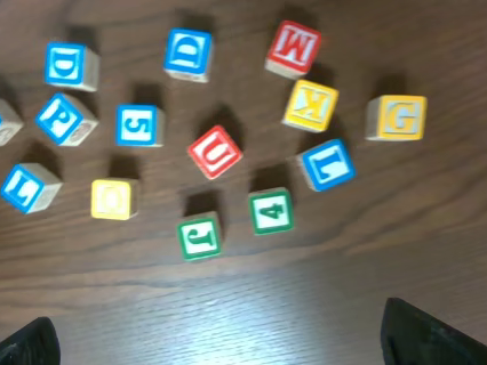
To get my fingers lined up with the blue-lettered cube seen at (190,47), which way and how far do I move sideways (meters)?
Left by 0.014 m.
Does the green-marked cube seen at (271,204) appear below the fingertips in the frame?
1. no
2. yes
1.
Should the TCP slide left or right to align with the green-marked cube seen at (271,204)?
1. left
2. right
2.
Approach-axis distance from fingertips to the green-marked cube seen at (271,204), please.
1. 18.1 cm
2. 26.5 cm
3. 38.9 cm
1.
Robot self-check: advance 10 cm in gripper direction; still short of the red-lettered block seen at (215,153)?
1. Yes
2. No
1.
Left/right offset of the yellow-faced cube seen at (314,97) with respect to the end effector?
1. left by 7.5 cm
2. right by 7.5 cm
2.
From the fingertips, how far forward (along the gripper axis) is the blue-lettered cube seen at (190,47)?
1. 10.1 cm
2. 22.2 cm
2.
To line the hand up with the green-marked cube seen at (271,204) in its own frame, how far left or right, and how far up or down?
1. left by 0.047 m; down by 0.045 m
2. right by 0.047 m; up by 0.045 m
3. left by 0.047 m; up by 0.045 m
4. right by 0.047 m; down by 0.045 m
4.
